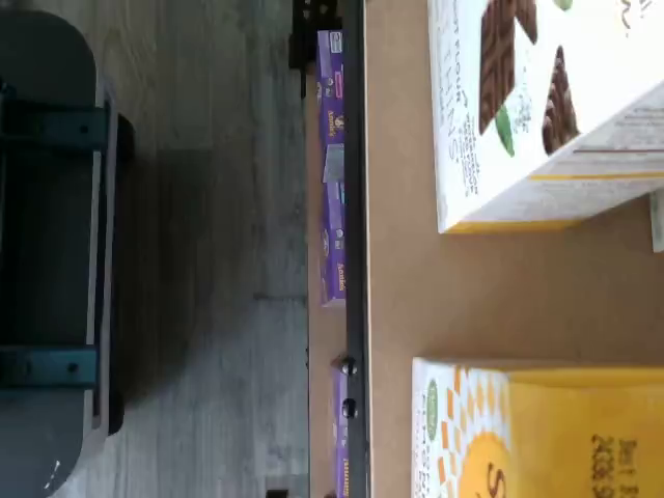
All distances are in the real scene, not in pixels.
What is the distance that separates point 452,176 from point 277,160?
0.82m

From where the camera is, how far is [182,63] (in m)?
1.04

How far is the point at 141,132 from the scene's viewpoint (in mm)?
1022

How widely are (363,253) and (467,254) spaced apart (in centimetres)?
4.7

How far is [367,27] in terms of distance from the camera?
11.02 inches

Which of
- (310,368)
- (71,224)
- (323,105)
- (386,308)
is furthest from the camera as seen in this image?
(310,368)

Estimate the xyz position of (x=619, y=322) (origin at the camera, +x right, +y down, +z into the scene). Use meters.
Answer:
(0.121, 0.027, 0.273)

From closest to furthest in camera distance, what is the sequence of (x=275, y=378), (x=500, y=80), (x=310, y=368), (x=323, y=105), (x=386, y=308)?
(x=500, y=80) < (x=386, y=308) < (x=323, y=105) < (x=310, y=368) < (x=275, y=378)

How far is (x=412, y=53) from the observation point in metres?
0.28

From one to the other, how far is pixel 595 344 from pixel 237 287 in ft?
2.56

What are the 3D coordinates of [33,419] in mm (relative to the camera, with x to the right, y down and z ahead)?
(-305, 158, 626)

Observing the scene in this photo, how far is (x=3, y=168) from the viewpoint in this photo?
62.3cm

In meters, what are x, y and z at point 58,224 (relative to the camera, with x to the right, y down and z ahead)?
(-0.295, -0.037, 0.659)

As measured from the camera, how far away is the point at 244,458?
96.5 centimetres

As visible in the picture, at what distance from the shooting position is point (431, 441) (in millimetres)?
213

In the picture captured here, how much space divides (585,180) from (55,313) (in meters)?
0.60

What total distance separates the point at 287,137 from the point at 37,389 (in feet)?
1.94

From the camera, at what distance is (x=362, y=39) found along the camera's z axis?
0.29 m

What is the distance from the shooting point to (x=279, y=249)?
1.02 m

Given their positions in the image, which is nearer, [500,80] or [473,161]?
[500,80]

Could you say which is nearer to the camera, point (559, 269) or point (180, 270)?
point (559, 269)

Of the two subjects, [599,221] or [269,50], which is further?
[269,50]

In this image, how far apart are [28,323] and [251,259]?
1.349 ft
